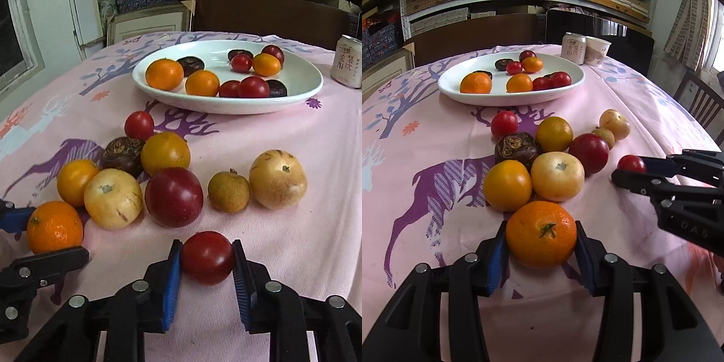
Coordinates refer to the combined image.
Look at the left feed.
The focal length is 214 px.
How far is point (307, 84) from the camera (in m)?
0.231
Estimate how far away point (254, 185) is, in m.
0.137
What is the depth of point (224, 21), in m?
0.867
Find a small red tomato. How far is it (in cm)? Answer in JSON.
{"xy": [207, 258], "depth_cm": 10.4}
